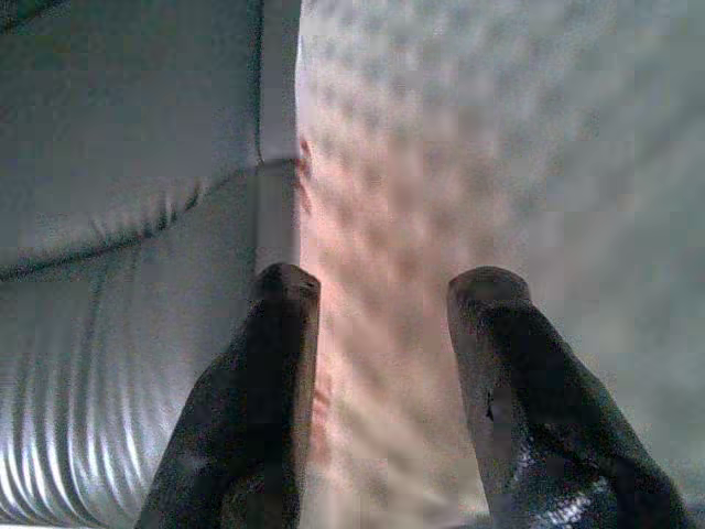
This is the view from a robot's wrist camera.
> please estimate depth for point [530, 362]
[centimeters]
6.8
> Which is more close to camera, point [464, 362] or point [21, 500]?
point [464, 362]
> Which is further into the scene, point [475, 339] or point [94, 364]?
point [94, 364]
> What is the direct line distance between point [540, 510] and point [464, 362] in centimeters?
3.4
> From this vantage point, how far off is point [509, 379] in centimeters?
6.6
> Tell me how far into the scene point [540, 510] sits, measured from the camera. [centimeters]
6.3
